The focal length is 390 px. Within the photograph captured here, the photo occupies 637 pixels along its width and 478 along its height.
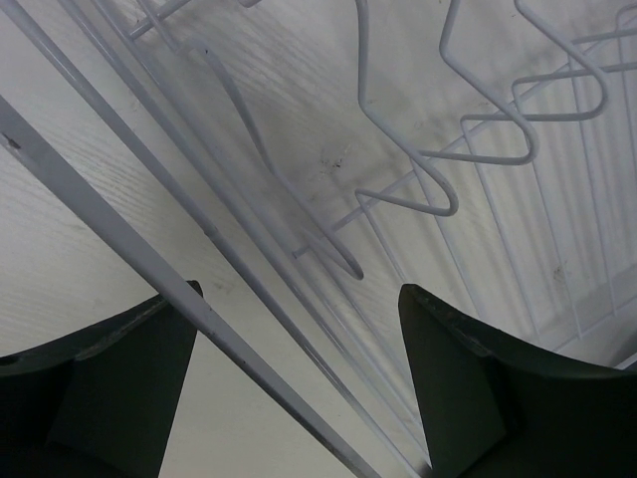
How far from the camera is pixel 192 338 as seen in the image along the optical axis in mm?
141

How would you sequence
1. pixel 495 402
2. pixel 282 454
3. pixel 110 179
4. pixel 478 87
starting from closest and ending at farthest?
1. pixel 495 402
2. pixel 110 179
3. pixel 478 87
4. pixel 282 454

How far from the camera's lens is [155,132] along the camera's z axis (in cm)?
17.2

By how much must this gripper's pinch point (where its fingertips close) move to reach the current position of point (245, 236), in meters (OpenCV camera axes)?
(-0.031, -0.022, 0.054)

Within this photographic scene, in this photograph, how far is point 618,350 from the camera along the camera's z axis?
337 millimetres

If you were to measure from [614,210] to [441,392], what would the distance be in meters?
0.247

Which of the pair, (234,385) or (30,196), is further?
(234,385)

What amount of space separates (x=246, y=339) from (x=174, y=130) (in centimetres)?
12.4

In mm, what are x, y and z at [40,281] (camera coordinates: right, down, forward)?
(-132, 17, 186)

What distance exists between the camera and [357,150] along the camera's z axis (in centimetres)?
19.9

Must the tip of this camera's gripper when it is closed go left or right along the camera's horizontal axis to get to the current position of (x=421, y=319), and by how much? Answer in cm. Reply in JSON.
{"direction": "right", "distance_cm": 3.8}

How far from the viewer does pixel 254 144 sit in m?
0.185

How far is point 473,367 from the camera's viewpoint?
3.22 inches

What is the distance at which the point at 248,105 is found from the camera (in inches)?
6.95

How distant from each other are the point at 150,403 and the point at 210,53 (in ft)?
0.452

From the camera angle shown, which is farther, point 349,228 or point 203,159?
point 349,228

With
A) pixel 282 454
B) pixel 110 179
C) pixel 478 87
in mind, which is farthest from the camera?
pixel 282 454

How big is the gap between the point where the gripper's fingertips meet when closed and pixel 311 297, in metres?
0.082

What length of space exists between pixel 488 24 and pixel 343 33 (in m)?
0.075

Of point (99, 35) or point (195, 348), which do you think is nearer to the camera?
point (99, 35)

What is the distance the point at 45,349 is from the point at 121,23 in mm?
131

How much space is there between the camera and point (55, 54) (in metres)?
0.151

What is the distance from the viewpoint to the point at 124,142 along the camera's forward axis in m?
0.170

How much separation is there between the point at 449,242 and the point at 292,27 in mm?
144

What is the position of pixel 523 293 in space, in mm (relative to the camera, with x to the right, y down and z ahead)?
(145, 33, 268)

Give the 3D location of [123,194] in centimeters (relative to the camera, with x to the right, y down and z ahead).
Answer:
(-8.8, -2.4, 17.9)

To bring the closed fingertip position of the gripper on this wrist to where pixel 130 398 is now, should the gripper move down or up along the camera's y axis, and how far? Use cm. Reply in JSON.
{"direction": "down", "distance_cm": 2.0}
